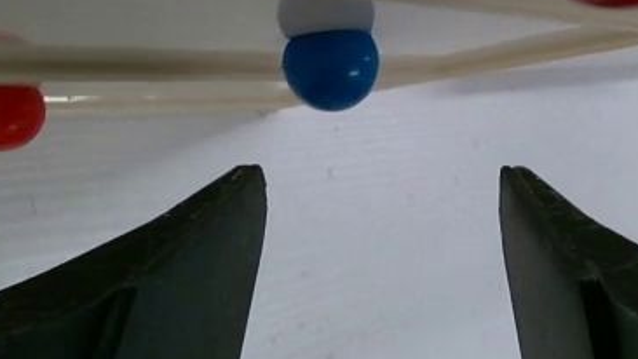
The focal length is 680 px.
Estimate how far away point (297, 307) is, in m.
0.265
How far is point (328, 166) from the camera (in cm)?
28.5
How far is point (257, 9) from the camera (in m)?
0.106
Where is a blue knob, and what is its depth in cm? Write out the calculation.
Location: (332, 68)
Edge pixels: (283, 70), (377, 70)
Size in the image = 377 - 283 = 94 px
Real size ≈ 1.8 cm
Distance from the camera = focal length * real size / size in the image = 680 * 1.8 / 94 = 13.0 cm
